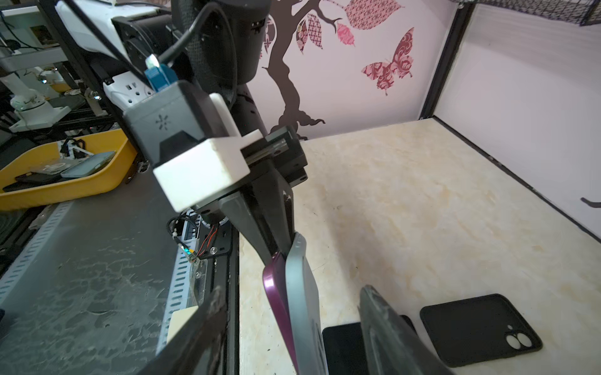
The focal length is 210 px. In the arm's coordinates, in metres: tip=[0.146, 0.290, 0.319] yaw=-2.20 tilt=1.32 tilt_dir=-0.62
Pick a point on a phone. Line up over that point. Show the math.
Phone: pixel (343, 337)
Spot straight below the gripper: (291, 320)
Gap right in the picture ≈ 0.070 m
Gap up in the picture ≈ 0.056 m (as if seen from straight overhead; perspective puts the point's pixel below the landing spot)
Picture right, in the arm's axes = (cos(yaw), sin(yaw)) = (cos(-2.20), sin(-2.20)) = (-0.589, -0.808)
Picture up, in the arm's axes = (-sin(yaw), cos(yaw)) = (0.808, -0.589)
Move = gap right × picture right + gap up × picture up = 0.070 × (-0.589, -0.808) + 0.056 × (0.808, -0.589) = (0.004, -0.090) m
Target = tip + move = (0.146, 0.290) + (0.004, -0.090) = (0.150, 0.200) m
Length of the move = √(0.004² + (-0.090)²) = 0.090 m
Already lined up (within 0.02 m)? 0.090 ≥ 0.02, so no
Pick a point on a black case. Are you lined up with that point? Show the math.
Black case: pixel (468, 326)
Spot straight below the gripper: (291, 320)
Gap right in the picture ≈ 0.268 m
Gap up in the picture ≈ 0.065 m (as if seen from straight overhead; perspective puts the point's pixel below the landing spot)
Picture right, in the arm's axes = (cos(yaw), sin(yaw)) = (cos(-2.20), sin(-2.20)) = (-0.589, -0.808)
Picture up, in the arm's axes = (-sin(yaw), cos(yaw)) = (0.808, -0.589)
Move = gap right × picture right + gap up × picture up = 0.268 × (-0.589, -0.808) + 0.065 × (0.808, -0.589) = (-0.105, -0.255) m
Target = tip + move = (0.146, 0.290) + (-0.105, -0.255) = (0.041, 0.035) m
Length of the move = √((-0.105)² + (-0.255)²) = 0.276 m
Lined up (within 0.02 m)? 0.276 ≥ 0.02, so no
